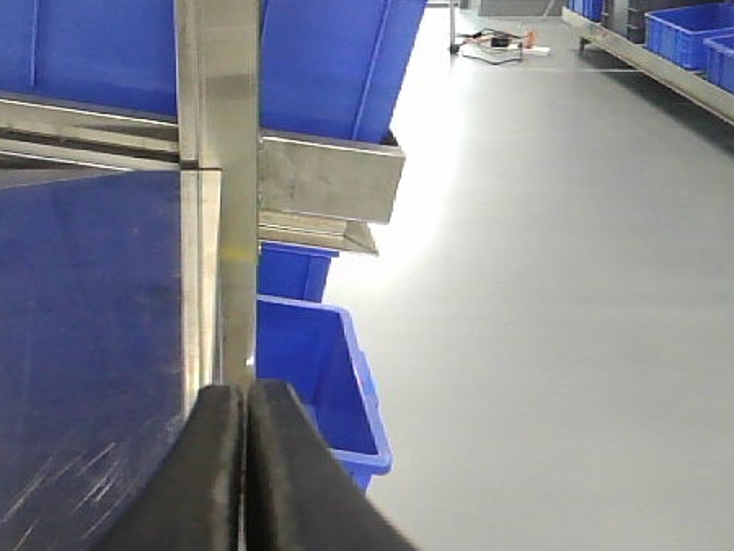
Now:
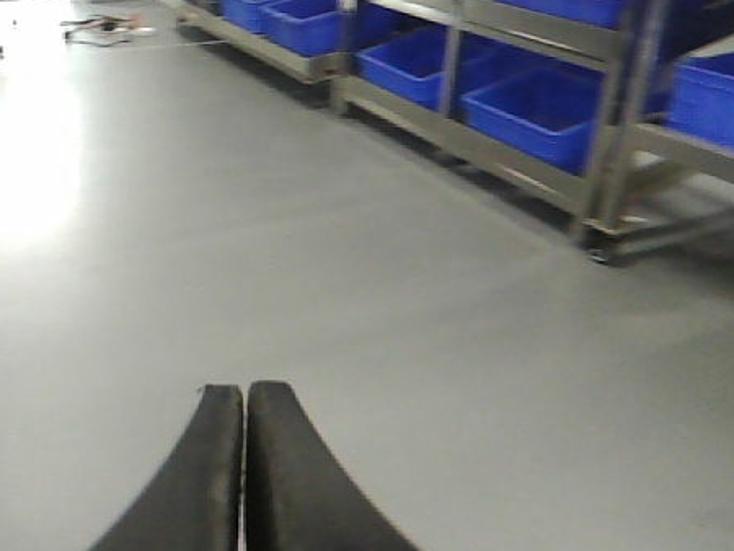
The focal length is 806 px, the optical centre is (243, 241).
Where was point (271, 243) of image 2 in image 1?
[694, 333]
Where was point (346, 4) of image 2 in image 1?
out of view
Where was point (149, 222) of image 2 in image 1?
[536, 275]
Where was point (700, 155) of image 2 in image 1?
out of view
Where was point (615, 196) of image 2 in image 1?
out of view
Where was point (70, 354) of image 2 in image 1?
[441, 417]
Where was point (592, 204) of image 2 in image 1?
out of view
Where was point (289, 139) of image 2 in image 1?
[718, 201]
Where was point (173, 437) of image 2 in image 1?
out of view
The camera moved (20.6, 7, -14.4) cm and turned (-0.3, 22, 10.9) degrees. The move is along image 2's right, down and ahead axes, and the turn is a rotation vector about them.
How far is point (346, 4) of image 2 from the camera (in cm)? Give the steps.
Same point in image 1: out of view, so can't triangulate
Depth by eye ≈ 322.2 cm
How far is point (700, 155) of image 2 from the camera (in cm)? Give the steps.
Same point in image 1: out of view, so can't triangulate
Depth by eye ≈ 194.5 cm
